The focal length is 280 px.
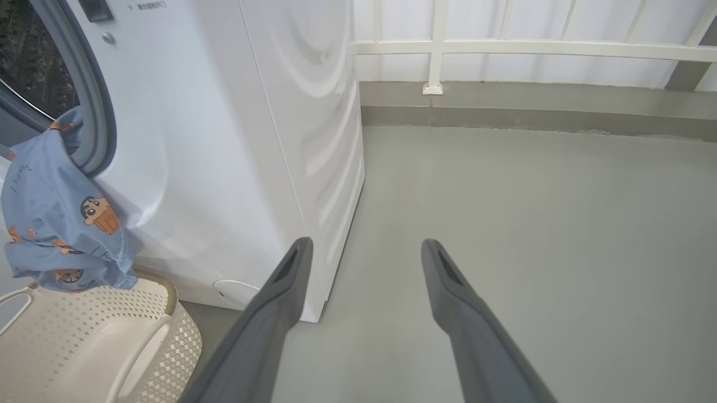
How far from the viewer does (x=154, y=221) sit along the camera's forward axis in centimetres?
31.2

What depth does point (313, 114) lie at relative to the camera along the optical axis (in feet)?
1.084

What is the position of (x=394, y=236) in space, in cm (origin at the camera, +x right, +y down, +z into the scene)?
(7.4, 7.3, 55.7)

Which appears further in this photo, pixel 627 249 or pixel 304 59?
pixel 627 249

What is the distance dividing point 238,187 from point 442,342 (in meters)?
0.356

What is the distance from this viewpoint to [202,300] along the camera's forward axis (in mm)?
456

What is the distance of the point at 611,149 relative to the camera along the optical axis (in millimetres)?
691

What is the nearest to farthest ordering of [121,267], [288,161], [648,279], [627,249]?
[288,161]
[121,267]
[648,279]
[627,249]

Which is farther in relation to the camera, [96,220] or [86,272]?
[86,272]

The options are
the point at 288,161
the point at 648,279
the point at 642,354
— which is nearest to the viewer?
the point at 288,161

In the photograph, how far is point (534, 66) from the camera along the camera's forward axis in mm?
863

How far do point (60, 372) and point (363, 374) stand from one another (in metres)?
0.496

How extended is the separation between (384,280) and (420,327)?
9.8cm

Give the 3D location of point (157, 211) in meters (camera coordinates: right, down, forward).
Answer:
(-0.220, 0.013, 0.297)

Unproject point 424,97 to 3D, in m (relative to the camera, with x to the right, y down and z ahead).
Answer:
(0.208, -0.323, 0.857)

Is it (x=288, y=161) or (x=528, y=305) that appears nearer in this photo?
(x=288, y=161)

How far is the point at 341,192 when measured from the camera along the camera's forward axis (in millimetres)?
484

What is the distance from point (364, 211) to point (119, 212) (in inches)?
16.58

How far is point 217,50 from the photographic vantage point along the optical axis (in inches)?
6.93

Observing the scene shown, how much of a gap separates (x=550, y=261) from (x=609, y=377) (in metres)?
0.187

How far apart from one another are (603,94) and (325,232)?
3.117 feet

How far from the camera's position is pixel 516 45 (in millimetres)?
733

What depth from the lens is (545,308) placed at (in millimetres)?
419
